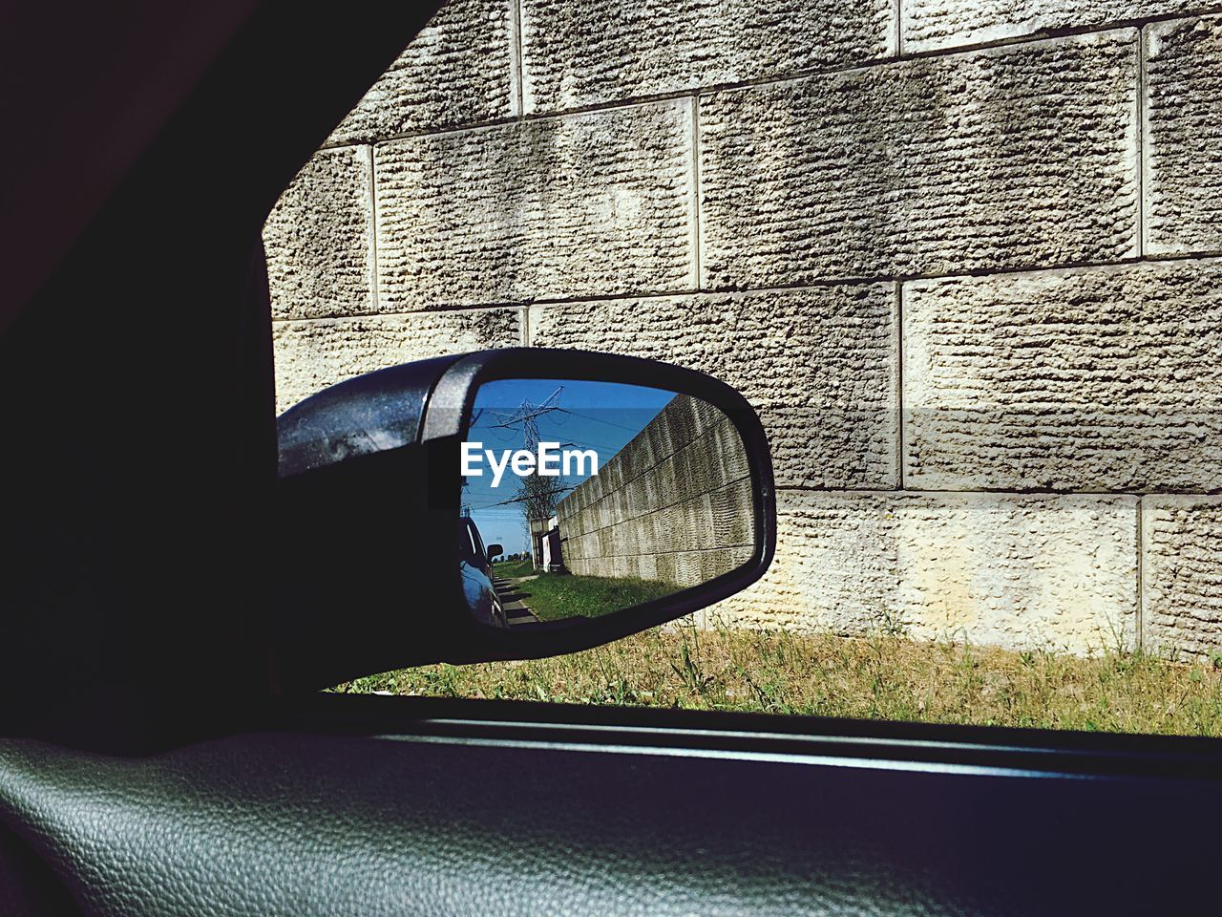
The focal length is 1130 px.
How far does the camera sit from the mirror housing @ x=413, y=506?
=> 48.0 centimetres
